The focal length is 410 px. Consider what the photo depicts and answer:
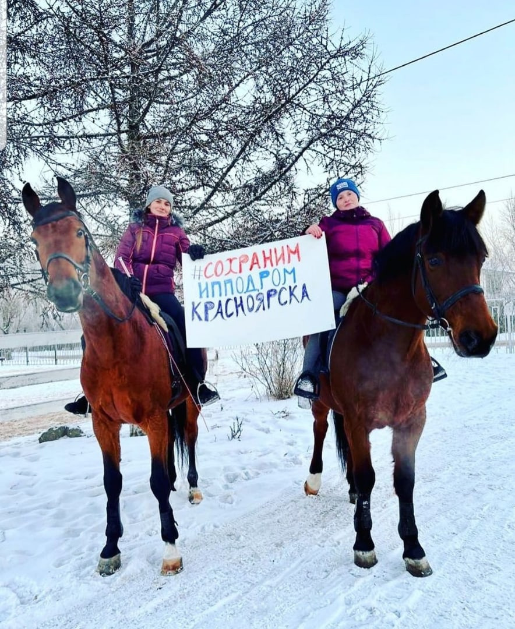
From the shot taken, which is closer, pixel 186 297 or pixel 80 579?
pixel 80 579

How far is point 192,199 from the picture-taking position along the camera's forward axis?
6.70 metres

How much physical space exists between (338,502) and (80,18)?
6028 millimetres

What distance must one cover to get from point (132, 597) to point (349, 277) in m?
2.90

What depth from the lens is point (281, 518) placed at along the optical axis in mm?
3504

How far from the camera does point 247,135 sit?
601 cm

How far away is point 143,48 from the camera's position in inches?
228

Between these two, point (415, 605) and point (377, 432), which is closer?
point (415, 605)

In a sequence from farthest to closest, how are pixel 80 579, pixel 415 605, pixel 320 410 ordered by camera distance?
1. pixel 320 410
2. pixel 80 579
3. pixel 415 605

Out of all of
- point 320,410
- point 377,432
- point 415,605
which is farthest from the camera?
point 377,432

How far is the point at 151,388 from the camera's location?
119 inches

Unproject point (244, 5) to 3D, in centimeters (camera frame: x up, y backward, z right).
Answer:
(483, -634, -20)

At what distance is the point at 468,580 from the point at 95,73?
248 inches

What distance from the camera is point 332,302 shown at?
11.1ft

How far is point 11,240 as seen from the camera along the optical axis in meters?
5.98

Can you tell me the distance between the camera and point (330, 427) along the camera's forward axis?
22.6 ft

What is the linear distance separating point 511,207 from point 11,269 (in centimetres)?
3028

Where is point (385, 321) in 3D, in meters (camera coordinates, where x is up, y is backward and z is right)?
(-0.05, -2.86, 0.90)

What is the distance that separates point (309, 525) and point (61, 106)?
573cm

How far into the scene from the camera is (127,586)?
2637 millimetres

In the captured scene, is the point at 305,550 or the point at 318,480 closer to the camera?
the point at 305,550

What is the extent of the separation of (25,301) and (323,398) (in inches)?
217

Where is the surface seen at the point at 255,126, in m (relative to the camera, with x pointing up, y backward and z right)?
(2.77, -5.97, -0.03)
